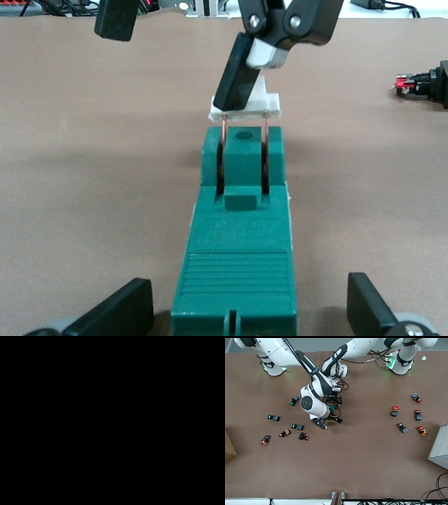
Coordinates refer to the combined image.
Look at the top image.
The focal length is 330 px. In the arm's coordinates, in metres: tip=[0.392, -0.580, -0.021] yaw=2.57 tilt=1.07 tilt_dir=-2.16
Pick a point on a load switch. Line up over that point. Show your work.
Load switch: at (237, 255)
Going straight down, the gripper lands at: (249, 290)
Offset right in the picture: about -0.003 m
Offset up in the picture: about -0.012 m, ignoring height (the point only appears above the landing spot because of the viewpoint)
Picture right, in the arm's axes = (cos(yaw), sin(yaw)) = (cos(2.57), sin(2.57)) = (-0.841, 0.541)
Picture up, in the arm's axes = (-sin(yaw), cos(yaw)) = (-0.541, -0.841)
Move = offset right * picture right + offset up * picture up = -0.003 * (-0.841, 0.541) + (-0.012) * (-0.541, -0.841) = (0.009, 0.008) m
Goal = tip + move = (0.392, -0.580) + (0.009, 0.008) = (0.401, -0.572) m
Length of the move = sqrt(0.009^2 + 0.008^2) = 0.012 m
Lined up before moving (within 0.02 m)? 0.012 < 0.02, so yes
